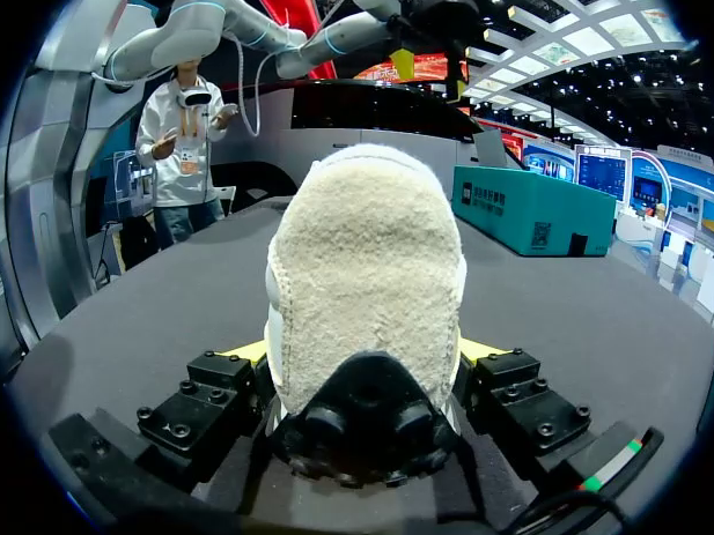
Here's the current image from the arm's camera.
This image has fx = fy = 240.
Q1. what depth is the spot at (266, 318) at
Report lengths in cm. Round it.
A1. Depth: 20 centimetres.

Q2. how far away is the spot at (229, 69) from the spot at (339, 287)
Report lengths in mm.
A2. Close to 3799 millimetres.

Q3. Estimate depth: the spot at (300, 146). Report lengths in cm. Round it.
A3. The spot at (300, 146) sits about 228 centimetres away.

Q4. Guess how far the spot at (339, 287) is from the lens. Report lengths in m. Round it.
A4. That's 0.07 metres.

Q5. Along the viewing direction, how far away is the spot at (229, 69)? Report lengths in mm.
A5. Close to 2165 millimetres.

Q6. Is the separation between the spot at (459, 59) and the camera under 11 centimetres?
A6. no

